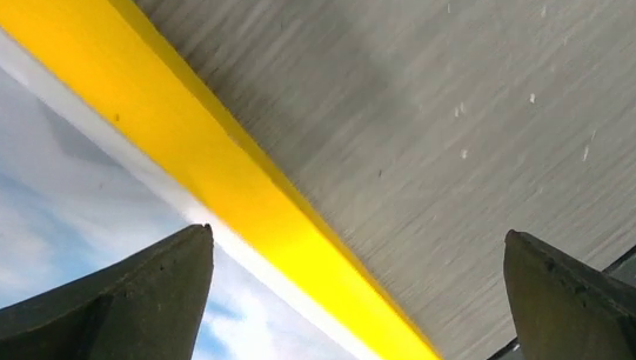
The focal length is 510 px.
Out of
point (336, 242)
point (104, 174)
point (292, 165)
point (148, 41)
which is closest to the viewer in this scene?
point (148, 41)

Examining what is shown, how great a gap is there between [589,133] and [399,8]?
12.2 cm

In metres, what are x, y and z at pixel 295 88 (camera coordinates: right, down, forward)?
(-0.007, -0.028, 0.159)

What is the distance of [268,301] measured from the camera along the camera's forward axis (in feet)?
0.671

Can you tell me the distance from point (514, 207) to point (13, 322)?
0.208 metres

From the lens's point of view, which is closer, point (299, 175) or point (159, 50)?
point (159, 50)

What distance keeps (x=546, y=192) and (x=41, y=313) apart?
0.703ft

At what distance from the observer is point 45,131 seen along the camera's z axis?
0.138m

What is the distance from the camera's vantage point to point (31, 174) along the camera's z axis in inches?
5.73

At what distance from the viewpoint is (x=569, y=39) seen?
180 mm

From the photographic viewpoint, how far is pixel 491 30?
0.167 metres

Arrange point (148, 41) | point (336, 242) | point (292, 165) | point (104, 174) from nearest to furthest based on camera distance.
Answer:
point (148, 41), point (104, 174), point (292, 165), point (336, 242)

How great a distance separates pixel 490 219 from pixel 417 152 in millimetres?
67

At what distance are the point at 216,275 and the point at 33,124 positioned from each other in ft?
0.258

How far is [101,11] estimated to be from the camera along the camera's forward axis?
4.67 inches

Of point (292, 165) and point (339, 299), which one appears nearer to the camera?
point (292, 165)

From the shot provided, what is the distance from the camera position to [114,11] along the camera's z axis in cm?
11.9

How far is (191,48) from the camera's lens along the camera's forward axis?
5.56 inches

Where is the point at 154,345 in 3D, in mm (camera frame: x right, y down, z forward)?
(-35, 35, 113)

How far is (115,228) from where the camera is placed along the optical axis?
164 millimetres

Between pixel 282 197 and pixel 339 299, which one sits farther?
pixel 339 299

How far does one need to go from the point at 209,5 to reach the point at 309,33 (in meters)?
0.029

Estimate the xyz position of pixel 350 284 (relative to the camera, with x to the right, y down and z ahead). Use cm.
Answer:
(1.4, 4.3, 21.1)
